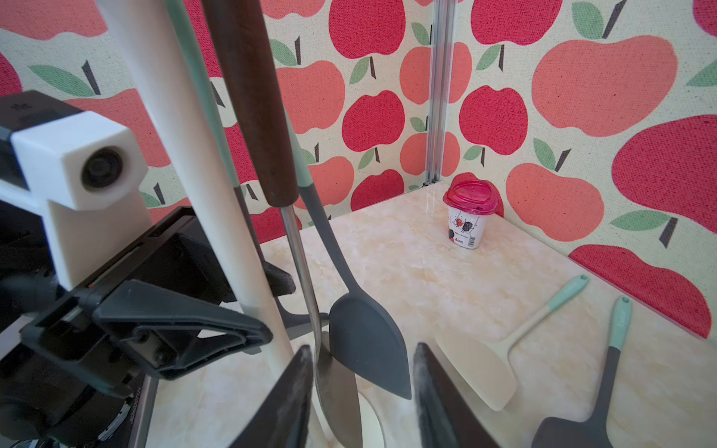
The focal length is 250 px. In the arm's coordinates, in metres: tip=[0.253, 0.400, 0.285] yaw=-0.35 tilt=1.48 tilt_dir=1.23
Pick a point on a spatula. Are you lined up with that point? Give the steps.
Spatula: at (479, 358)
Going straight down, the gripper lands: below the image
Error right in the image ≈ 0.146 m
Error up in the image ≈ 0.147 m
Image right, in the arm's axes = (cos(yaw), sin(yaw)) = (cos(-0.35), sin(-0.35)) = (0.939, -0.343)
Image up, in the arm's axes = (-sin(yaw), cos(yaw)) = (0.343, 0.939)
Move = error right * image right + error up * image up = 0.146 * (0.939, -0.343) + 0.147 * (0.343, 0.939) = (0.188, 0.088) m
Target = tip + move = (0.253, 0.400) + (0.188, 0.088) = (0.441, 0.488) m
Distance to move = sqrt(0.188^2 + 0.088^2) = 0.208 m
Lined up (within 0.02 m)? 0.208 >= 0.02, so no
